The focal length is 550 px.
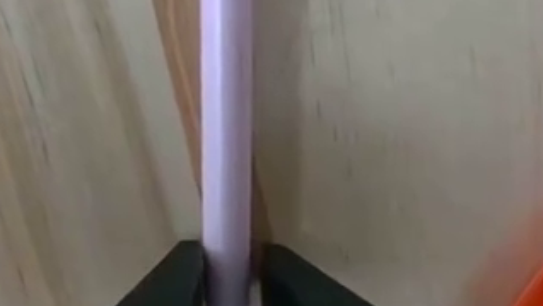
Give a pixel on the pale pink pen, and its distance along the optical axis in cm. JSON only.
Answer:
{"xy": [229, 88], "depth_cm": 9.8}

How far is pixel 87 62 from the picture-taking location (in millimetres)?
97

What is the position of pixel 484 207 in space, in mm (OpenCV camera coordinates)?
(42, 11, 119)

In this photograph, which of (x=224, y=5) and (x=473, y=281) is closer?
(x=224, y=5)

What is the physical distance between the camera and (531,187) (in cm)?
12.0

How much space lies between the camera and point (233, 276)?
0.102 m

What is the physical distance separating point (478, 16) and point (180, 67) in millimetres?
57

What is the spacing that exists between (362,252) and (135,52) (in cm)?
6.0

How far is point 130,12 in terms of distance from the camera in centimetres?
9.7

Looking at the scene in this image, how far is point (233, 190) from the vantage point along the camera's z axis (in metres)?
0.101

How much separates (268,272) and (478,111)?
5.4 centimetres

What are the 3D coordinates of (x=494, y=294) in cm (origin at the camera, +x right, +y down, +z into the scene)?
(4.6, 3.0, 12.3)

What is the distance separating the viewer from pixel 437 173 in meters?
0.115

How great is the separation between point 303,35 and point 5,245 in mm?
69

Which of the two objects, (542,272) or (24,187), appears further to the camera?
(542,272)

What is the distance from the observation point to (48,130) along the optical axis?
97 millimetres

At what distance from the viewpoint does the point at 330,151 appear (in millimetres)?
110
